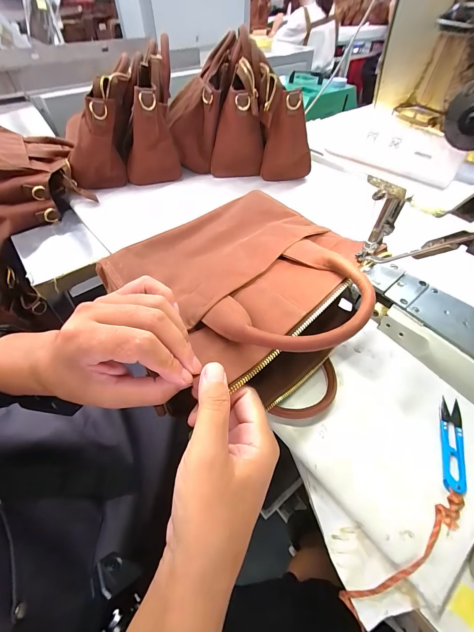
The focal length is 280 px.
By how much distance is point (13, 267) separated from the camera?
0.604 m

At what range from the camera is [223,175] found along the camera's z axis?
2.202ft

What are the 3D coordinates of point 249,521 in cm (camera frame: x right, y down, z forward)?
(0.7, 12.3, 16.7)

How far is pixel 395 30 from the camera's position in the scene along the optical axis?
14.0 cm

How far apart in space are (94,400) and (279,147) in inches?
24.73

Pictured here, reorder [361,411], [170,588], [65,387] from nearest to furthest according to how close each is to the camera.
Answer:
[170,588] < [65,387] < [361,411]

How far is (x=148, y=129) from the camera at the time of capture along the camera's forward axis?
0.535m

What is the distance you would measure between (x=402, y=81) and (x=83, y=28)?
245.0cm

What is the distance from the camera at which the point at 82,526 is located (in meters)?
0.307

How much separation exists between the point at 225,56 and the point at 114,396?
2.100 ft

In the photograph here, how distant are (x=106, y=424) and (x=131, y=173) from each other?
51.5cm

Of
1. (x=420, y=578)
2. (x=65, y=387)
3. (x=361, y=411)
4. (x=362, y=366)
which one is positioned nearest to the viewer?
(x=65, y=387)

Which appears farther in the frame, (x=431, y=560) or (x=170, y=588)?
(x=431, y=560)

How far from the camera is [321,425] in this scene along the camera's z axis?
0.306 m

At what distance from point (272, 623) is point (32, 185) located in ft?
2.537

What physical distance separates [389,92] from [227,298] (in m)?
0.179

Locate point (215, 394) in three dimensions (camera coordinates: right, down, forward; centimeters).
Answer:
(-1.5, 5.5, 19.3)

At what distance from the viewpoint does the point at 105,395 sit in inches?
8.14

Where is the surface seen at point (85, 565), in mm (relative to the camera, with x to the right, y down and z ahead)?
(-151, 250, 279)

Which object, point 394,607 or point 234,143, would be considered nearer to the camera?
point 394,607

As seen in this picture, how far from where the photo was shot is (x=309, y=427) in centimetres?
30.5

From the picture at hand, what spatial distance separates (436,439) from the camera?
295mm

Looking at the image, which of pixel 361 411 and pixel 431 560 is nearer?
pixel 431 560
